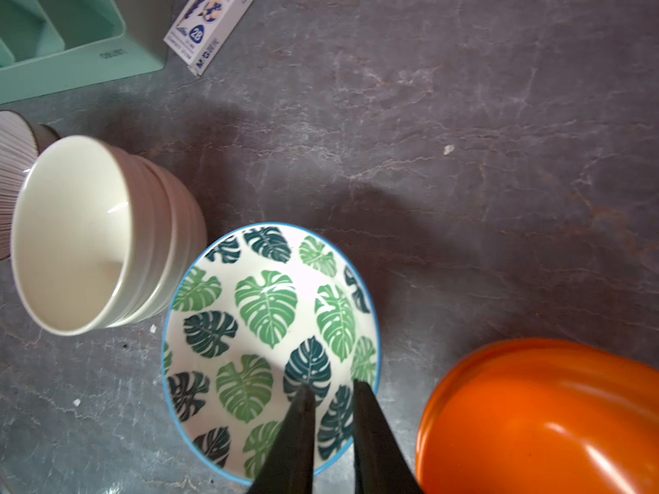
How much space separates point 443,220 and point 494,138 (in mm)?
60

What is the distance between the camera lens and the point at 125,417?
25.5 centimetres

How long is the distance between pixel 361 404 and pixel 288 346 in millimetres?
114

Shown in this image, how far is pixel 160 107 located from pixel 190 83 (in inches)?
1.55

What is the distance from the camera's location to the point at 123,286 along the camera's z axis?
0.503 ft

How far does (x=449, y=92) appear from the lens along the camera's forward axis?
0.636ft

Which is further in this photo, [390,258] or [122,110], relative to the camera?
[122,110]

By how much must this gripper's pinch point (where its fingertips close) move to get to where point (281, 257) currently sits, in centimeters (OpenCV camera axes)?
(-3.1, -4.3, 8.1)

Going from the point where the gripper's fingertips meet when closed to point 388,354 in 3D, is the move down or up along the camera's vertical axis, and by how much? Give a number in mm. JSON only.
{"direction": "down", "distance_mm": 19}

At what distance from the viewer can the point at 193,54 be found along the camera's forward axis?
25.0 cm

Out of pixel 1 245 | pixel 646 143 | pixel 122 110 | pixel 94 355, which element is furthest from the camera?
pixel 122 110

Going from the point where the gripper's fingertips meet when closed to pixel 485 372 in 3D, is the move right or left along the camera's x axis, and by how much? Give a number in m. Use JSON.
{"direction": "right", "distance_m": 0.064}

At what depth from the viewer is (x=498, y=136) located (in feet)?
0.598

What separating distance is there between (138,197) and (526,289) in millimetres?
235

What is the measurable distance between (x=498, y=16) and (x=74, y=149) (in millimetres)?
292

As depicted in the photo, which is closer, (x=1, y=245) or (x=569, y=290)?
(x=569, y=290)

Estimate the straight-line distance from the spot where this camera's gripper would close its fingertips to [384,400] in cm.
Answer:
11.0

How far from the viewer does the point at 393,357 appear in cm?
18.9

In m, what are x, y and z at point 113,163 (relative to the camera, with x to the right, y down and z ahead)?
(-0.121, -0.044, 0.155)

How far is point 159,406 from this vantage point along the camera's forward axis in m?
0.245

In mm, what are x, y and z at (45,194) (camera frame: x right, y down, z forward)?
(-196, -34, 190)

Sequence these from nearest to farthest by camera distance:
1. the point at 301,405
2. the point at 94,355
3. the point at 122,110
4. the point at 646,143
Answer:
the point at 301,405, the point at 646,143, the point at 94,355, the point at 122,110

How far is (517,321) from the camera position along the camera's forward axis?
17.0 centimetres

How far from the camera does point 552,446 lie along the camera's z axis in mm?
130

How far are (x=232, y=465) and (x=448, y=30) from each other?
28.8 cm

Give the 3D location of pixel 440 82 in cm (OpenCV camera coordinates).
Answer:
(8.0, -11.0, 19.7)

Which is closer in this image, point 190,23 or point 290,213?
point 290,213
